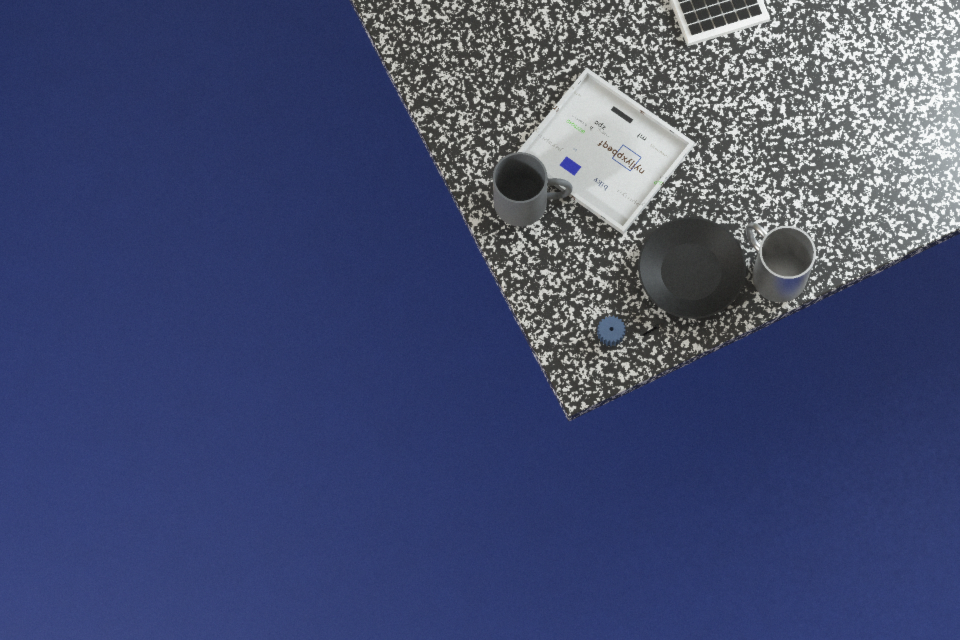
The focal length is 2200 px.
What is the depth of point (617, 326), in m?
3.125
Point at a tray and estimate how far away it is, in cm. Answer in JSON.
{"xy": [607, 149], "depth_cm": 322.7}
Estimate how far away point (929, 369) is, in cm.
405.7
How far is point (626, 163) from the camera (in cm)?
321.9
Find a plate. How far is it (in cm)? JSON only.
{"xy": [692, 267], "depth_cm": 316.7}
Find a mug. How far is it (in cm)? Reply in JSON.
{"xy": [523, 189], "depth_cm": 320.9}
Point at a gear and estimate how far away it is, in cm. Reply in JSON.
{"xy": [611, 331], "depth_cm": 312.3}
